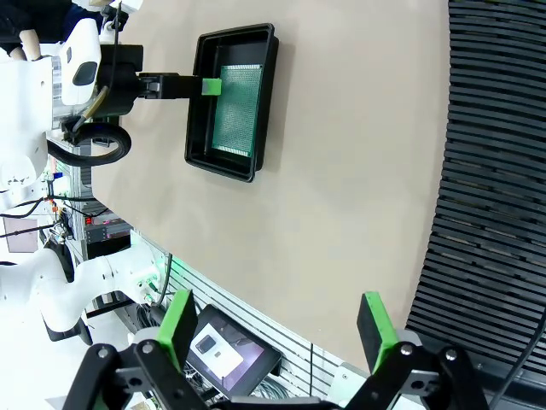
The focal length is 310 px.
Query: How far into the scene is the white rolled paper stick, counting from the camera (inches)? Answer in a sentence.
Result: No white rolled paper stick in view, so I can't say.
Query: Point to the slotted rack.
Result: (499, 171)
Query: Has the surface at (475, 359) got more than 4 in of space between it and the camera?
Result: Yes.
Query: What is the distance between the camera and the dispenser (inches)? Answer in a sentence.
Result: I'd need a view that shows the dispenser, and this one doesn't.
